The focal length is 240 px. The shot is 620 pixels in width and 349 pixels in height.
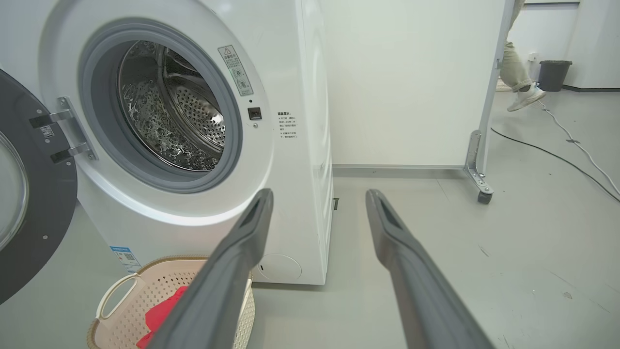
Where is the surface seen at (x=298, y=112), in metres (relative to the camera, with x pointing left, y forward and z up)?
(0.017, 0.380, 0.095)

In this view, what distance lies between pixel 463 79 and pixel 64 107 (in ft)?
3.550

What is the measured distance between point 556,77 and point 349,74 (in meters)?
2.523

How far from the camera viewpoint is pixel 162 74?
72.5cm

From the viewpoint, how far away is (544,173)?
3.283ft

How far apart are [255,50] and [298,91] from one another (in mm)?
83

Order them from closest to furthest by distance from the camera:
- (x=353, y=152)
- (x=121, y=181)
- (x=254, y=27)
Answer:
(x=254, y=27) → (x=121, y=181) → (x=353, y=152)

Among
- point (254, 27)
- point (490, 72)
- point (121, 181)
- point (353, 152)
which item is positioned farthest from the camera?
point (353, 152)

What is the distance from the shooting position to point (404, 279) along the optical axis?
69 millimetres

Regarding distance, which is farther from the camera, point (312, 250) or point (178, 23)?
point (312, 250)

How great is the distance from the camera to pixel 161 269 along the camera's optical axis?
552 mm

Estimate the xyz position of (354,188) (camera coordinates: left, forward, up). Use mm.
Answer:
(-196, 1026, -65)

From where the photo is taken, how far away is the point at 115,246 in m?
0.611

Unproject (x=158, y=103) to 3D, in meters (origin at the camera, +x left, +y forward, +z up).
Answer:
(0.457, 0.721, 0.211)

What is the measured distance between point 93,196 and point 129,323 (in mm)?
287

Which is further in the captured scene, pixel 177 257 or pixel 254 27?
pixel 177 257

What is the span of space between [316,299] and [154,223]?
0.420 metres

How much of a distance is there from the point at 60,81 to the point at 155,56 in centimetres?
29.8

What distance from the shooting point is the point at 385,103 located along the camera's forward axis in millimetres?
898

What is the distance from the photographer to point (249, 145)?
0.437m

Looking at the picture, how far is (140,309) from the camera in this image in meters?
0.507

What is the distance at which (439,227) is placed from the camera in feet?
2.559

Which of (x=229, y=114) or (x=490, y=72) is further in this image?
(x=490, y=72)
